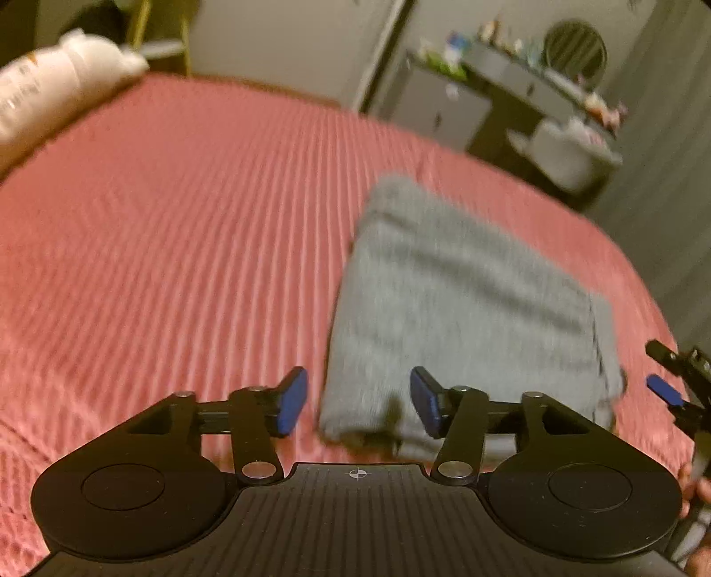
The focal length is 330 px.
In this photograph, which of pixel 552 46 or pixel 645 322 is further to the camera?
pixel 552 46

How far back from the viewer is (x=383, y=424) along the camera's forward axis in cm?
18.6

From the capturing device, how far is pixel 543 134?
116.1cm

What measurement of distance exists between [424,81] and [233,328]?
1362mm

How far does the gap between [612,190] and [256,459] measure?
73.21 inches

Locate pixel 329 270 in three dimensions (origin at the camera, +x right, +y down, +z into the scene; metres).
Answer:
(-0.024, -0.022, 0.279)

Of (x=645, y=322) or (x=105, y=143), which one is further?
(x=645, y=322)

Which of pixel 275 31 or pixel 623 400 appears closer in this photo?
pixel 623 400

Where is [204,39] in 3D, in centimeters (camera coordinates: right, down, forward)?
(-78.9, -133.0, 119.8)

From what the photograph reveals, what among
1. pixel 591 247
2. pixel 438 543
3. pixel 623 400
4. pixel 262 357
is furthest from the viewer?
pixel 591 247

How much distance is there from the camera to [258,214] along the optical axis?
29.2 cm

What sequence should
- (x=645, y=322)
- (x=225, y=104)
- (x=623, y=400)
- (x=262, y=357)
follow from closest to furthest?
1. (x=262, y=357)
2. (x=623, y=400)
3. (x=225, y=104)
4. (x=645, y=322)

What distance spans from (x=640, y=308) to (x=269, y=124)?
73.7 centimetres

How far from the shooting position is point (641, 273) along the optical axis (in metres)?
1.07

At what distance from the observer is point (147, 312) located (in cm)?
20.3

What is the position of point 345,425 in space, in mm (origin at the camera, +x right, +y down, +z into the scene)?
(-7, 77, 190)

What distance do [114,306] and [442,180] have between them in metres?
0.43

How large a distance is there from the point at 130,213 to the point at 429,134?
1.39m

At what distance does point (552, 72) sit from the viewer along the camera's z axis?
1154mm

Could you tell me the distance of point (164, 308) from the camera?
0.21 meters

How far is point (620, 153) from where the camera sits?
1.21 meters

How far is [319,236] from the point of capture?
0.30 metres

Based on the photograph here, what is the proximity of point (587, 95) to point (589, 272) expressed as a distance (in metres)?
1.60
